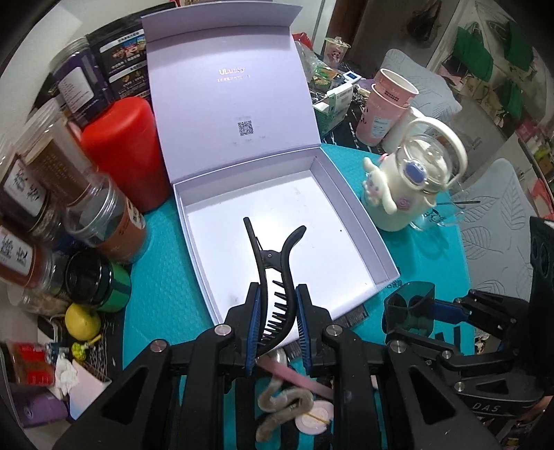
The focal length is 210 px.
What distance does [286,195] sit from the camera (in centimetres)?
31.9

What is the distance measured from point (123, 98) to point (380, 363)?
14.85 inches

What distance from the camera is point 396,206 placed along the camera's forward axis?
0.232 m

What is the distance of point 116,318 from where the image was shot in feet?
0.705

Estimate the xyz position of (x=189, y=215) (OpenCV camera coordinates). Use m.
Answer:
(-0.122, -0.026, 0.284)

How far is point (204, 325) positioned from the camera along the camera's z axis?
0.232 m

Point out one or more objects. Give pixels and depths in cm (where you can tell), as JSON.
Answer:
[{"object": "cream cartoon kettle-shaped bottle", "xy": [409, 194], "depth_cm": 22.6}, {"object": "beige fuzzy twisted tie", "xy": [277, 412]}, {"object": "pink stick", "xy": [294, 376], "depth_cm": 18.8}, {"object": "teal bubble-wrap mat", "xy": [166, 277], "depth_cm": 24.9}, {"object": "red canister", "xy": [125, 152], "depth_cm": 18.0}]

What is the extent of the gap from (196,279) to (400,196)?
0.282 meters

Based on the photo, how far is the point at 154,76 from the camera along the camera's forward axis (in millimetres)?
183

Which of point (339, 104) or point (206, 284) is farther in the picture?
point (339, 104)

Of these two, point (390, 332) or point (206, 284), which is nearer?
point (390, 332)

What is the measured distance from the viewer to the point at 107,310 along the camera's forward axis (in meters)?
0.196

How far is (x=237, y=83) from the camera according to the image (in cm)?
22.8

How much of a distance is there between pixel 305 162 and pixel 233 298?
0.752 ft

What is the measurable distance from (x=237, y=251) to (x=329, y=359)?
8.63 inches

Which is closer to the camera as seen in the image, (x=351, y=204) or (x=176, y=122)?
(x=176, y=122)

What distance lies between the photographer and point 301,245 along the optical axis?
0.289 metres

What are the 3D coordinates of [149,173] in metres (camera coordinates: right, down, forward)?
(-0.162, -0.077, 0.229)
